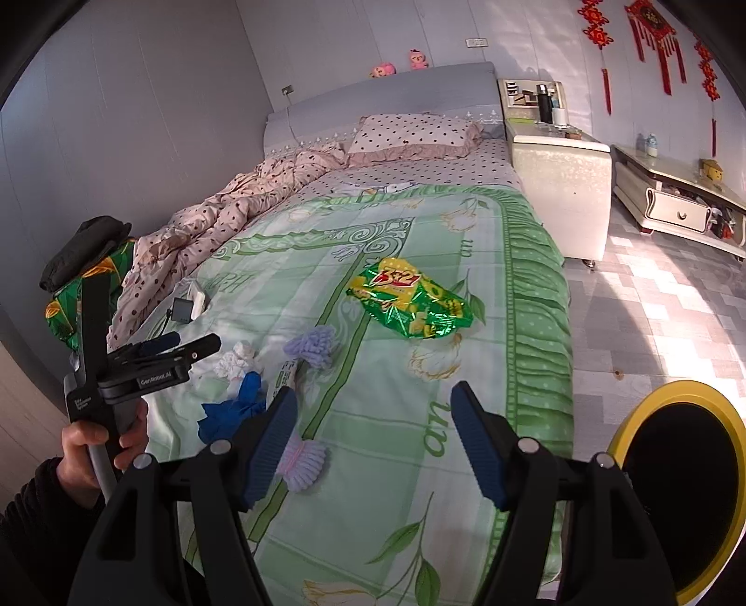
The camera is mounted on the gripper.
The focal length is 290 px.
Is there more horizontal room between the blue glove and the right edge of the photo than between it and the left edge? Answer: yes
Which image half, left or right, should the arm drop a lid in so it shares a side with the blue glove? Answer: left
